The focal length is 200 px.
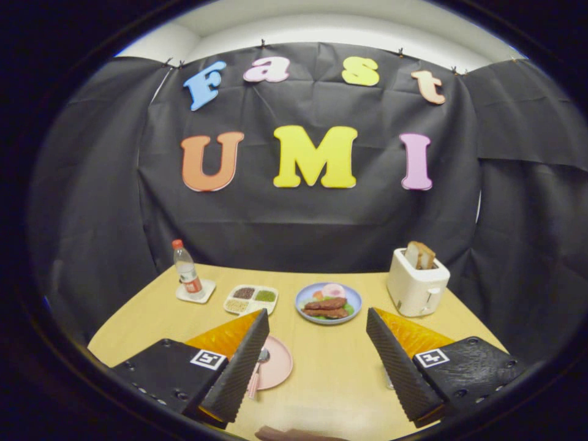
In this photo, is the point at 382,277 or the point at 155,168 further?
the point at 155,168

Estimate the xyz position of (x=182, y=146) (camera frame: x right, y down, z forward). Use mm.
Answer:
(-571, -421, 800)

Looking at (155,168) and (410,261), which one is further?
(155,168)

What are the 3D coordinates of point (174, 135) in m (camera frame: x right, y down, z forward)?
(-0.642, -0.504, 0.788)

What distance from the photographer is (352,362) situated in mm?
312

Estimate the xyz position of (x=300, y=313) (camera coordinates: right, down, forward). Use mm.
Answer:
(11, 294, 491)

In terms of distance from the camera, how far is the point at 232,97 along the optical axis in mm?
748

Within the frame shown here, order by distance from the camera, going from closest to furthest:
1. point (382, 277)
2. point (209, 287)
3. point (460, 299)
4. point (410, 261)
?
1. point (410, 261)
2. point (209, 287)
3. point (382, 277)
4. point (460, 299)

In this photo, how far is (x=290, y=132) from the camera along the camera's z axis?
773 millimetres

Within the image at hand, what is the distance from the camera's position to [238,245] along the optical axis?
2.856 feet

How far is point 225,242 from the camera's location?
87.2cm

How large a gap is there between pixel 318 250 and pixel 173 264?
2.588 feet

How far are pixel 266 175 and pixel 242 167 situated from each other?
115 mm

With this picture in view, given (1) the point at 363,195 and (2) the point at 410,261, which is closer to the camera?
(2) the point at 410,261

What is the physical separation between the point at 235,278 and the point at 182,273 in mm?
232

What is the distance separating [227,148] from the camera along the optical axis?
0.80 metres

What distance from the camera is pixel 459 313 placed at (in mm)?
377

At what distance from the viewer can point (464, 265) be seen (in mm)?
751

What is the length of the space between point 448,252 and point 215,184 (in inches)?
47.14

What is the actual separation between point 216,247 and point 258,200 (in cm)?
32.7

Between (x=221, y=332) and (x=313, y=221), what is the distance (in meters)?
0.74

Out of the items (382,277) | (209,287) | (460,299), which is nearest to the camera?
(209,287)

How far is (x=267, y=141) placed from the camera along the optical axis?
2.584 feet
